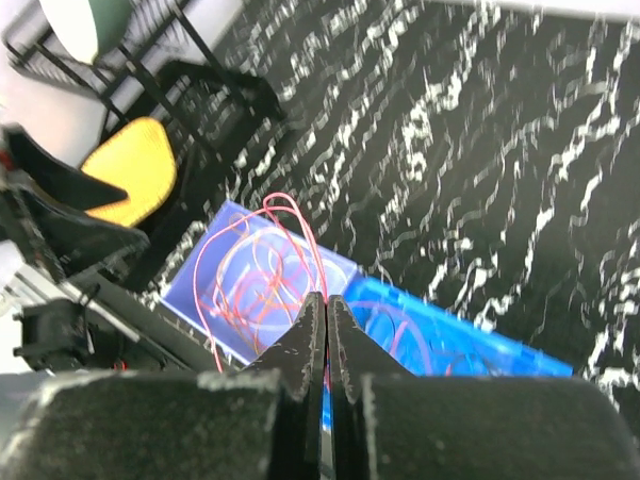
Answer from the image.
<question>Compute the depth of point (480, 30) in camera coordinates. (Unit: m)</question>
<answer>It's 0.669 metres away.</answer>
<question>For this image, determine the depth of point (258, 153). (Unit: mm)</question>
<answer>About 717 millimetres from the camera.</answer>
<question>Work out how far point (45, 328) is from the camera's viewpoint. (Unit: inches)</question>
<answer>20.7 inches, roughly.</answer>
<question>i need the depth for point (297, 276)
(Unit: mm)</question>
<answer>591 millimetres from the camera.</answer>
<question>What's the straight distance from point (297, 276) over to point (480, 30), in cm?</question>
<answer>It comes to 49.4 centimetres.</answer>
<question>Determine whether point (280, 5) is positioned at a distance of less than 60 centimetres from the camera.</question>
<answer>no</answer>
